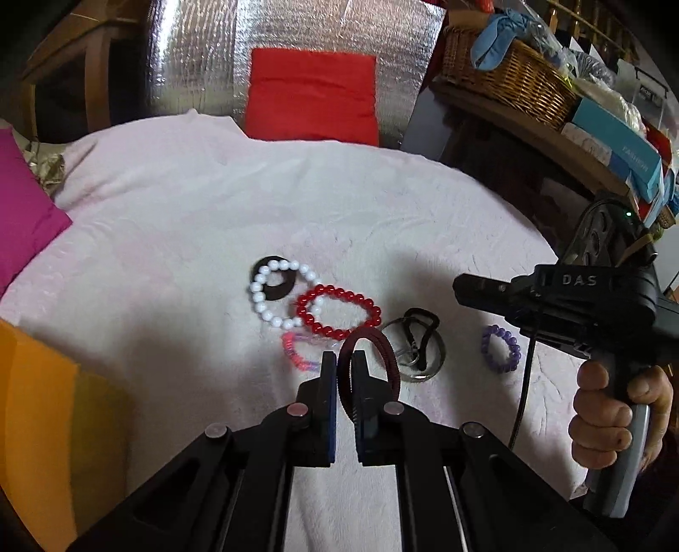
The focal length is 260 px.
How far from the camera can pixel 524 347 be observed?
0.238 meters

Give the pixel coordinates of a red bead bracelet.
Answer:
(338, 312)

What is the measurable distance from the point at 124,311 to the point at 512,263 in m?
0.509

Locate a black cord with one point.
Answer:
(418, 348)

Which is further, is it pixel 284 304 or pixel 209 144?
pixel 209 144

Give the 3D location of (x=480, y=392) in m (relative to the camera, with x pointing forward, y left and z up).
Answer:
(0.193, -0.124, -0.089)

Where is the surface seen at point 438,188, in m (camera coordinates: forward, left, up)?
(0.471, -0.201, 0.209)

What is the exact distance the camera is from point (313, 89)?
58.4 cm

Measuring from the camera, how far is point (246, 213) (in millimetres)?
296

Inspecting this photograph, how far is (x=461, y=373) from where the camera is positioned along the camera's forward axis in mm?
204

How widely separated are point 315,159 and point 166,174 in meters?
0.282

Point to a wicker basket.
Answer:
(505,81)

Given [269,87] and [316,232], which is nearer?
[316,232]

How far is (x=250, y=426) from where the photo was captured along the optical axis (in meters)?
0.152

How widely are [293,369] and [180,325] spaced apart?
0.103 m

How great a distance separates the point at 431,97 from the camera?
772 mm

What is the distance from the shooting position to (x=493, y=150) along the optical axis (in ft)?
2.692

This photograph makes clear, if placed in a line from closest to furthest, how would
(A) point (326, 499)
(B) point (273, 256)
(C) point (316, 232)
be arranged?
(A) point (326, 499) < (B) point (273, 256) < (C) point (316, 232)

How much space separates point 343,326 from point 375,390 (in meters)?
0.127

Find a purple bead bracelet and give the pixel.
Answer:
(501,348)

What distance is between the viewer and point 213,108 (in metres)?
0.663

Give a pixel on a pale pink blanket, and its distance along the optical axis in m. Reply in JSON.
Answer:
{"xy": [178, 221], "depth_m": 0.272}

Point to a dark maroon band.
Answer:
[378, 357]
